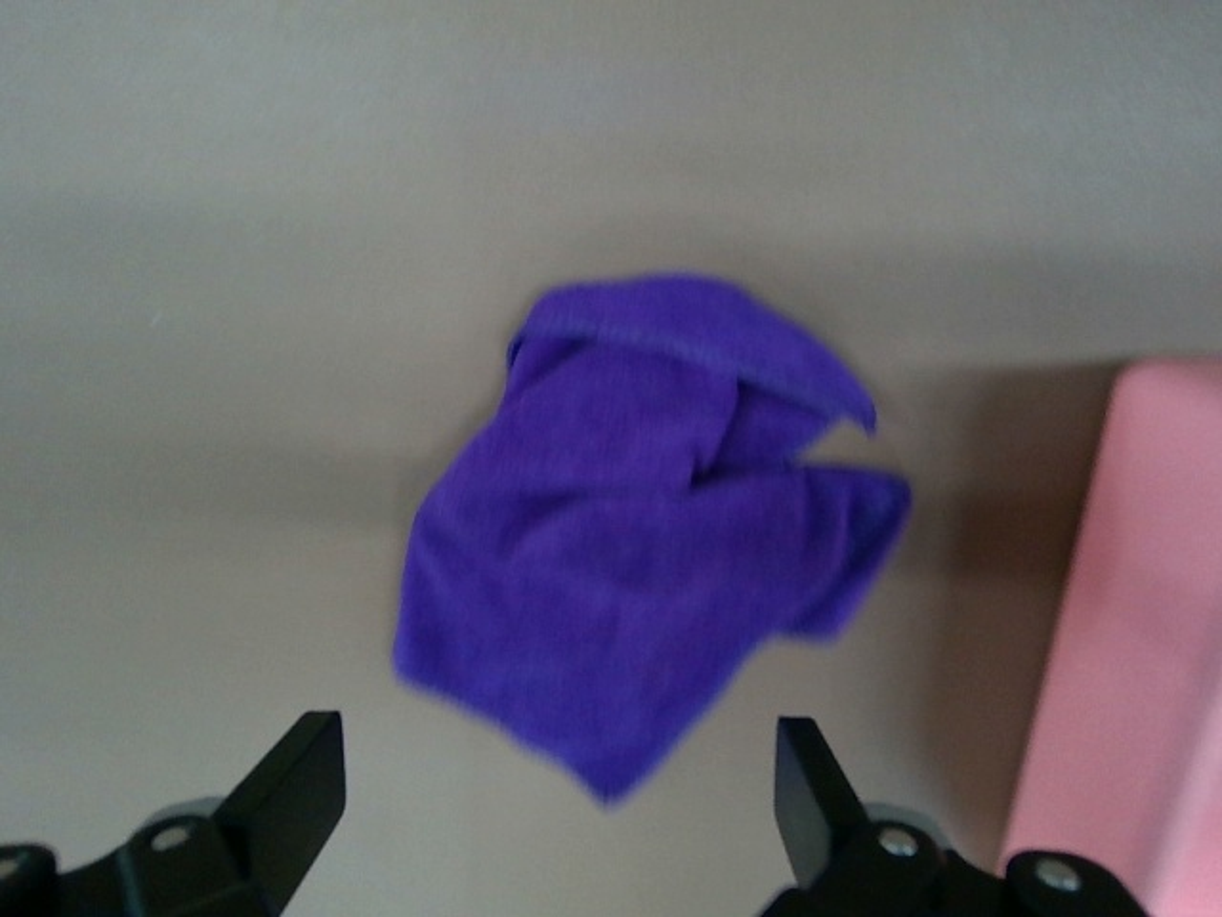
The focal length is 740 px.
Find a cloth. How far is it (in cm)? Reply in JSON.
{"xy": [631, 530], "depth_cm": 27.9}
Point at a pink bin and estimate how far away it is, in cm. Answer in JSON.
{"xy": [1121, 768], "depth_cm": 26.5}
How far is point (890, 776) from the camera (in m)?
0.358
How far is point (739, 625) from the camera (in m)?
0.309
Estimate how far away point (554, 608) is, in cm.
31.1
